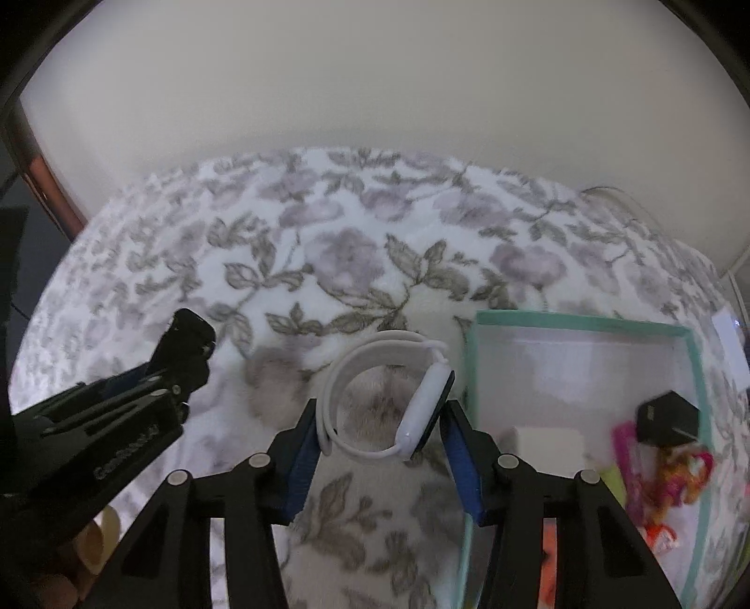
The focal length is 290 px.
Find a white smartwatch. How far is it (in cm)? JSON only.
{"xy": [392, 347], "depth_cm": 11.9}
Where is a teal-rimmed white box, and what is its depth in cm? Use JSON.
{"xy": [537, 324], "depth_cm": 17.1}
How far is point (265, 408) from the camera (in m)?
0.177
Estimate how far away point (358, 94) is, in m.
0.274
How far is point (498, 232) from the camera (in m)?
0.236
